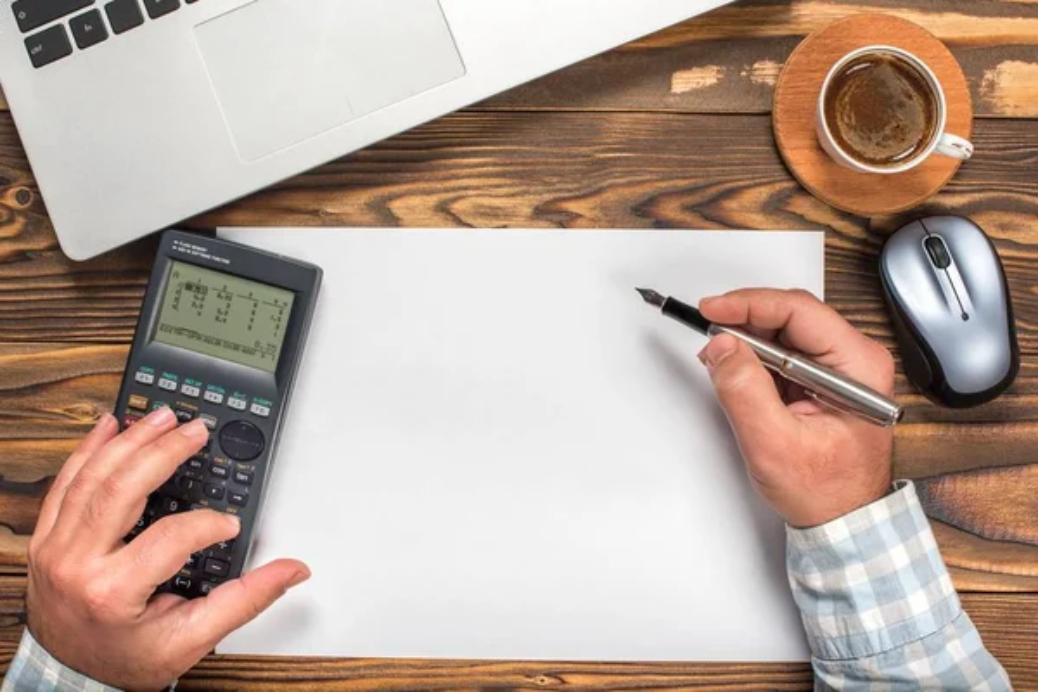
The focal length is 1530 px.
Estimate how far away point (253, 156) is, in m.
0.71
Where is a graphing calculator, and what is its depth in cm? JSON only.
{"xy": [217, 379], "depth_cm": 73.8}
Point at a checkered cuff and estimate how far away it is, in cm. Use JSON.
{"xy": [871, 578], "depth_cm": 72.7}
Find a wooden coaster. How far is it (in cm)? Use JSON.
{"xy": [807, 102], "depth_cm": 74.7}
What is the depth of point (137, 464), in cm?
70.3
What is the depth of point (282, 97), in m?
0.71
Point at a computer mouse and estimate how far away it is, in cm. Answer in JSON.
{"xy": [950, 310], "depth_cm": 73.1}
